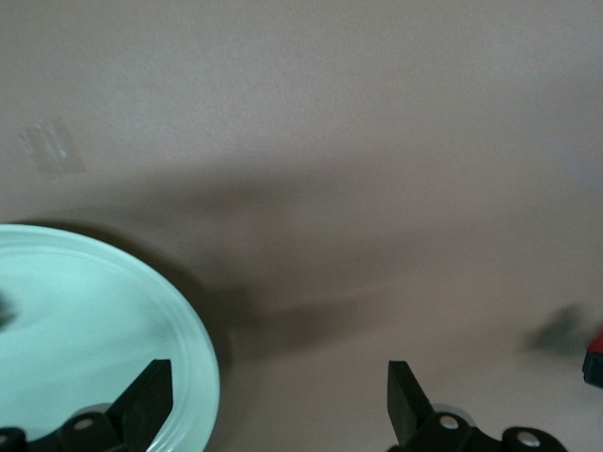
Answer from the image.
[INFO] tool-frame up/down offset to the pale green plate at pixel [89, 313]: Up 0.01 m.
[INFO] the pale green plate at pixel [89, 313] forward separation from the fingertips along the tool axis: 0.05 m.
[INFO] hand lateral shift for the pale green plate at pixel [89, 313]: Left 0.11 m.
